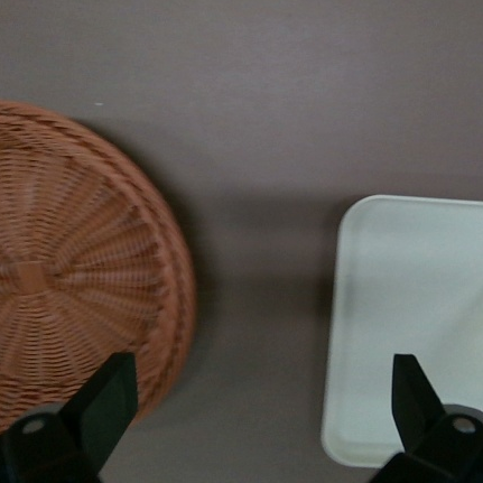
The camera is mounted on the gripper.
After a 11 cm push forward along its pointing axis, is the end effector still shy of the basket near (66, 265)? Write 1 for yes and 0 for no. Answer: 1
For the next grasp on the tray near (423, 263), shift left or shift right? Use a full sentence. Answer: Relative to my fingers, the tray near (423, 263) is on my right.
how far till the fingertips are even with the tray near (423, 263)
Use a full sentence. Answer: The approach-axis offset between the TCP and the tray near (423, 263) is 22.4 cm.
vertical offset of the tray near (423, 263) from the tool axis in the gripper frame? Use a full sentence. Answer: For the arm to point straight at the tray near (423, 263), its up/down shift in the tool frame is 2.5 cm down.
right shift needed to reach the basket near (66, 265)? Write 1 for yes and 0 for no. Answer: 0
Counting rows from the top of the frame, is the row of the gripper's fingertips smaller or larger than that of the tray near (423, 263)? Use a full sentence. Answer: The row number is larger for the gripper's fingertips.
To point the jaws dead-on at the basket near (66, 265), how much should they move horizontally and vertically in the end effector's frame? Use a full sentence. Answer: To line the gripper up with the basket near (66, 265) in its own frame, it should move 19.0 cm to the left and 2.2 cm down.
